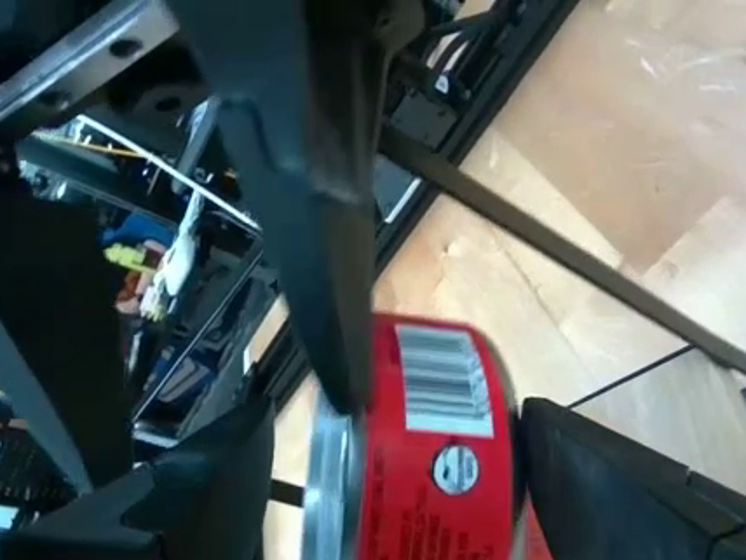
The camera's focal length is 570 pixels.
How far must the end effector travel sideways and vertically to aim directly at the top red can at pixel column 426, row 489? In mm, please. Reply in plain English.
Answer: The alignment correction needed for the top red can at pixel column 426, row 489 in the end effector's frame is 2 mm to the right and 2 mm down.
